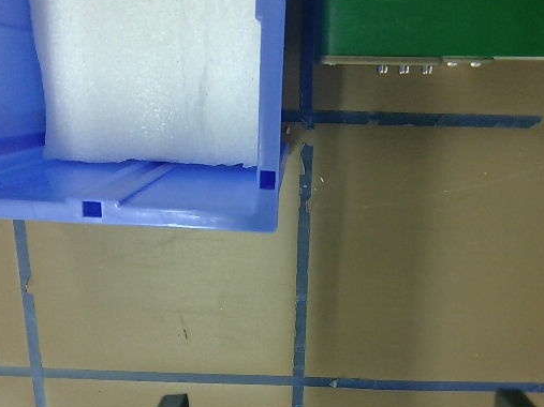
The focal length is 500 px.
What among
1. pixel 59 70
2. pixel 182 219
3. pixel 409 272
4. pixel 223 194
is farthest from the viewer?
pixel 409 272

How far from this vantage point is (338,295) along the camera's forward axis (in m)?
0.425

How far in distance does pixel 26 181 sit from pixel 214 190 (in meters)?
0.120

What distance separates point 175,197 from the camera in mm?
303

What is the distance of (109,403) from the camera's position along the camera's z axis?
469 millimetres

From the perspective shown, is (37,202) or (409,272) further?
(409,272)

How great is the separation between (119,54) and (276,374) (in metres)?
0.298

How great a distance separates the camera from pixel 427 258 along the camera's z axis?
0.410 metres

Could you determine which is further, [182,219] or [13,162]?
[13,162]

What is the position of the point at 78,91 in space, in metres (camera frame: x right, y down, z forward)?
(-0.142, -0.083, 0.379)

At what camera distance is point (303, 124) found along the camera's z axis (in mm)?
391

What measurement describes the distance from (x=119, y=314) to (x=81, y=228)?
83mm

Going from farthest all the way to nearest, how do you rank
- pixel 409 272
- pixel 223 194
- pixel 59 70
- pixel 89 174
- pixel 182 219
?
pixel 409 272
pixel 59 70
pixel 89 174
pixel 223 194
pixel 182 219

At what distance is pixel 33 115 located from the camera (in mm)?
383

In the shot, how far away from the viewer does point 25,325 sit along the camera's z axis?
45.4 centimetres

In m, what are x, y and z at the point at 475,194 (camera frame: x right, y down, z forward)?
(0.165, -0.007, 0.393)

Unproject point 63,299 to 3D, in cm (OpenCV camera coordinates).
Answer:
(-18.3, 8.5, 44.5)

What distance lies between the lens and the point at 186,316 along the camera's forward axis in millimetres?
441

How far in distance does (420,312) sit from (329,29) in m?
0.250

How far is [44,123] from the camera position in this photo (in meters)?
0.395

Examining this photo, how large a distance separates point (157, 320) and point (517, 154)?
334 millimetres

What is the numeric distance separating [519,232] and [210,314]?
0.892 ft

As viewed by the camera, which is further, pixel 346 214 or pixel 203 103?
pixel 346 214
